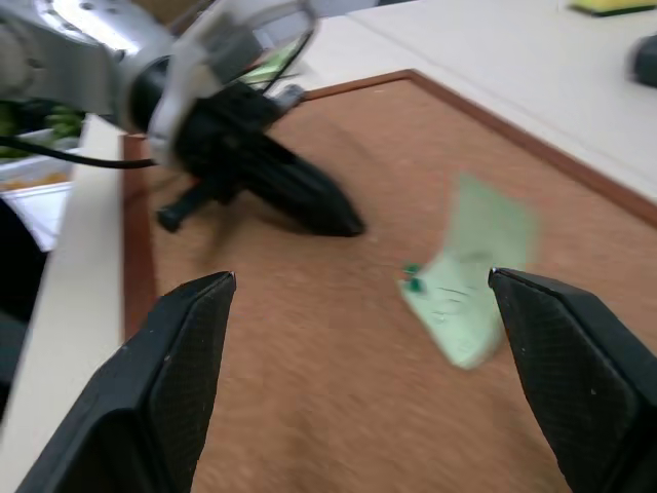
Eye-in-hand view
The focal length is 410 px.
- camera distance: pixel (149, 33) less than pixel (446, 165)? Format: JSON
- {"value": true}
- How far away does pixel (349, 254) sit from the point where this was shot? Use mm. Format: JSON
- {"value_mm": 214}
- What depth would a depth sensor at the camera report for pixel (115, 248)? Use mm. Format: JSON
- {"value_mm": 246}
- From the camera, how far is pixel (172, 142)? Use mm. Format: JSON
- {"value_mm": 197}
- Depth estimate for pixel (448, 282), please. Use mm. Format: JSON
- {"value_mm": 193}
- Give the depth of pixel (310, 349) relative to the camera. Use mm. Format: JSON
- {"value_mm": 172}
